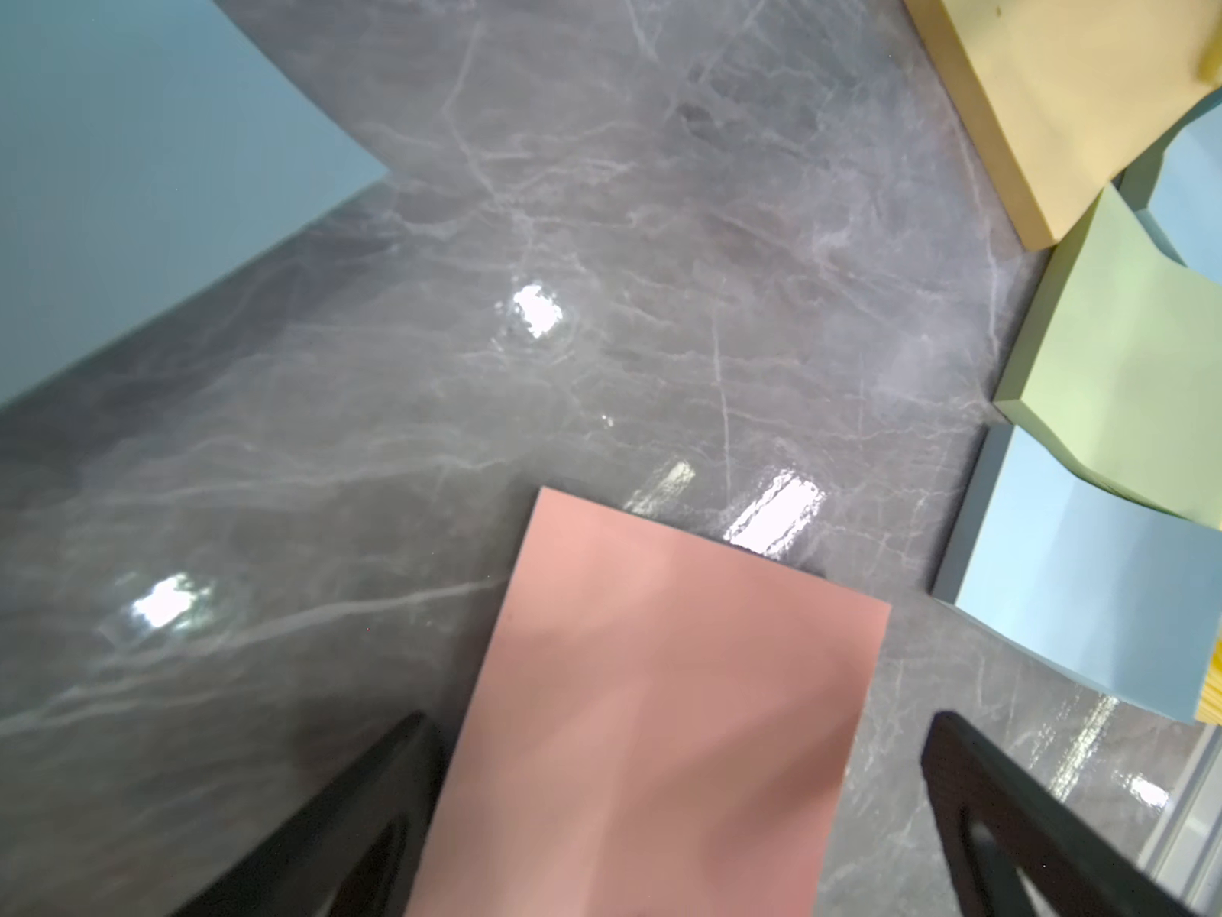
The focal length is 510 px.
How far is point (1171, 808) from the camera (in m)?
0.198
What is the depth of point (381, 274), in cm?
9.3
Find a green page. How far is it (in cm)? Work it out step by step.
Location: (1136, 361)
Opposite edges: (1095, 483), (1187, 268)
Size in pixels = sqrt((1187 - 1095)**2 + (483 - 268)**2) = 234 px
Actual size ~ 7.8 cm
Distance = focal length * actual size / size in pixels = 510 * 7.8 / 234 = 17.0 cm
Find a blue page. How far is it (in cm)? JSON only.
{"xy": [1100, 581], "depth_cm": 15.3}
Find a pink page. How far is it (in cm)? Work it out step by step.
Location: (642, 788)
Opposite edges: (473, 700), (833, 813)
Size in pixels = sqrt((833 - 473)**2 + (813 - 700)**2) = 377 px
Actual size ~ 7.3 cm
Distance = focal length * actual size / size in pixels = 510 * 7.3 / 377 = 9.9 cm
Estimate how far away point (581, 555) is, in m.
0.099
